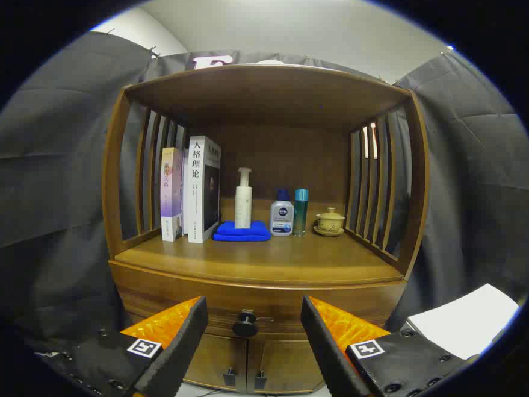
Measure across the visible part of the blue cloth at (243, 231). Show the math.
Physical size: about 12.2 cm
Opposite edges: (215, 231), (268, 231)
Size in the image = 268 - 215 = 53 px
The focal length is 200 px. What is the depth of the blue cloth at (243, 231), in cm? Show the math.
Distance from the camera = focal length * physical size / size in the image = 200 * 12.2 / 53 = 46.0 cm
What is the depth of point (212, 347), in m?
0.29
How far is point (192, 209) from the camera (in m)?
0.40
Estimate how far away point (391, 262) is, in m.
0.30
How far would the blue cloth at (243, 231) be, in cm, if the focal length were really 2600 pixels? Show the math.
Distance from the camera = focal length * physical size / size in the image = 2600 * 12.2 / 53 = 598.5 cm
